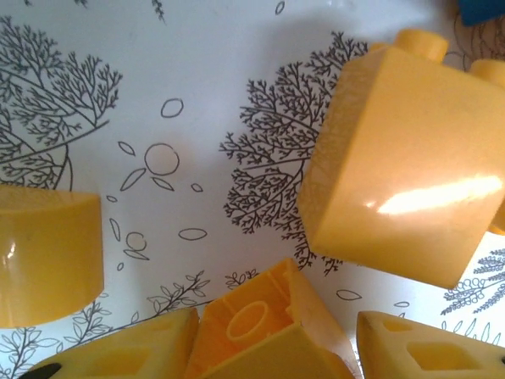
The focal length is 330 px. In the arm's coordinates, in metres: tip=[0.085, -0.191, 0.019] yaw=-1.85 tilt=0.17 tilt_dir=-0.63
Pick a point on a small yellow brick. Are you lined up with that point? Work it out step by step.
Small yellow brick: pixel (263, 339)
Going straight down, the gripper lands at: (280, 324)
Error right in the picture ≈ -0.005 m
Error up in the picture ≈ 0.009 m (measured parallel to the ground, though from here the point appears below the landing spot)
Picture right, in the arm's axes = (cos(yaw), sin(yaw)) = (cos(-1.85), sin(-1.85)) = (-0.276, -0.961)
Picture up, in the arm's axes = (-sin(yaw), cos(yaw)) = (0.961, -0.276)
Move = error right · picture right + error up · picture up = -0.005 · (-0.276, -0.961) + 0.009 · (0.961, -0.276) = (0.010, 0.002) m
New position = tip + move = (0.085, -0.191) + (0.010, 0.002) = (0.095, -0.189) m
Length of the move = √(0.010² + 0.002²) = 0.010 m
Lined up (within 0.02 m)? 0.010 < 0.02, so yes
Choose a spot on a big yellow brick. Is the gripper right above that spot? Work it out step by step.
Big yellow brick: pixel (415, 178)
Going straight down, the gripper lands at: (280, 324)
Error right in the picture ≈ 0.024 m
Error up in the picture ≈ 0.047 m
Picture right, in the arm's axes = (cos(yaw), sin(yaw)) = (cos(-1.85), sin(-1.85)) = (-0.276, -0.961)
Picture up, in the arm's axes = (-sin(yaw), cos(yaw)) = (0.961, -0.276)
Move = error right · picture right + error up · picture up = 0.024 · (-0.276, -0.961) + 0.047 · (0.961, -0.276) = (0.039, -0.036) m
New position = tip + move = (0.085, -0.191) + (0.039, -0.036) = (0.124, -0.227) m
Length of the move = √(0.039² + (-0.036)²) = 0.053 m
Lined up (within 0.02 m)? 0.053 ≥ 0.02, so no
